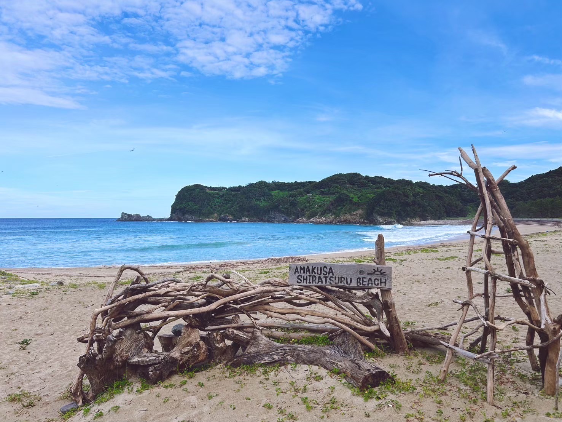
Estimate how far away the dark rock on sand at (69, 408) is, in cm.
452.0
